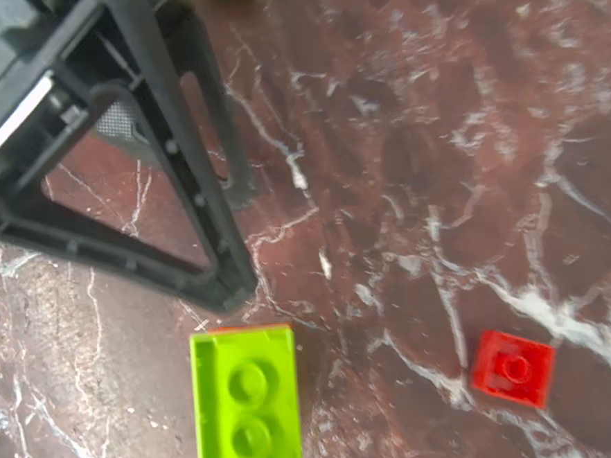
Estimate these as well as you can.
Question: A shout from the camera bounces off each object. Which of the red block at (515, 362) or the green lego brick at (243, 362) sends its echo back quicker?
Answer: The green lego brick.

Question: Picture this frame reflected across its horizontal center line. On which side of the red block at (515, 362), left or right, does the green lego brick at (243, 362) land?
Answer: Left.

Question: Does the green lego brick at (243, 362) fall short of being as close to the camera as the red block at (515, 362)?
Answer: No.

